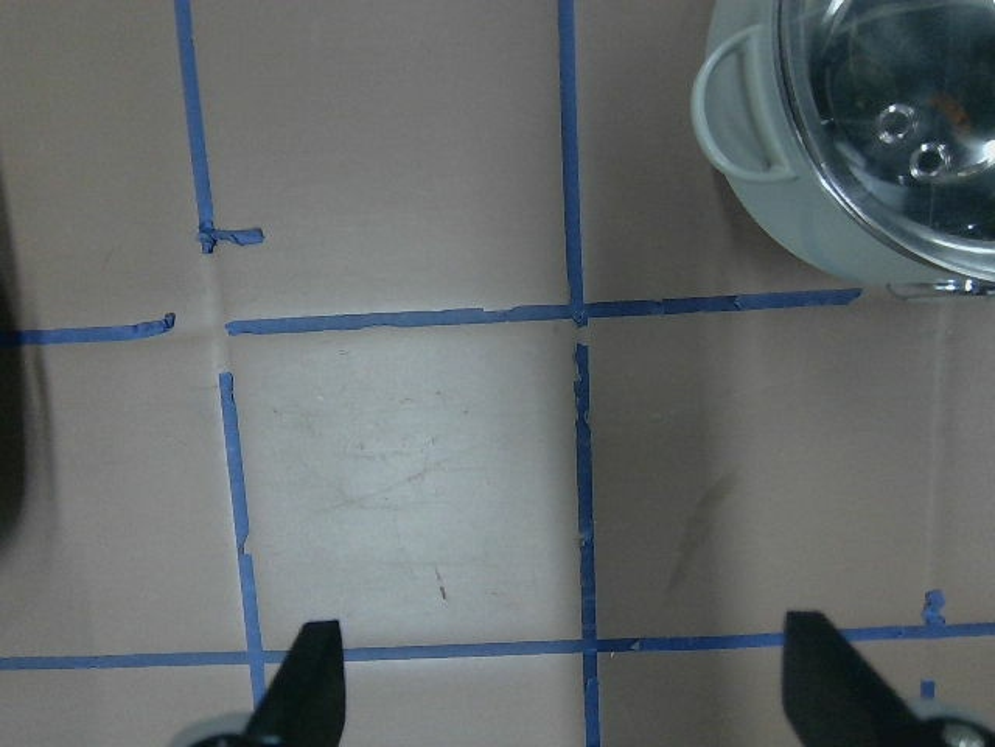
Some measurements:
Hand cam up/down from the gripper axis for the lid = up
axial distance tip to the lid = 0.26 m
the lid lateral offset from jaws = right 0.20 m
